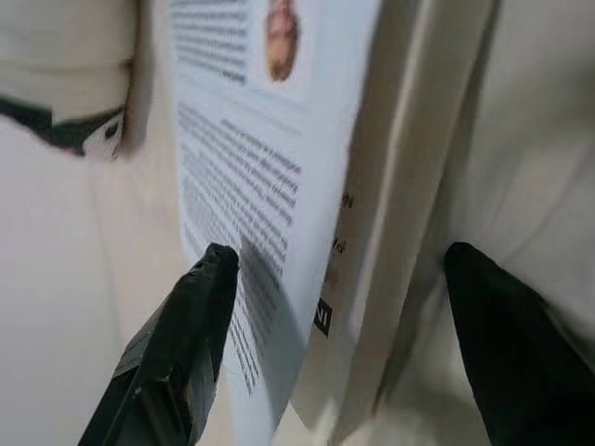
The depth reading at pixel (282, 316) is 9.6 centimetres.
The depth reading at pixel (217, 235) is 14.1 centimetres.
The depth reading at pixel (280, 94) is 8.9 centimetres.
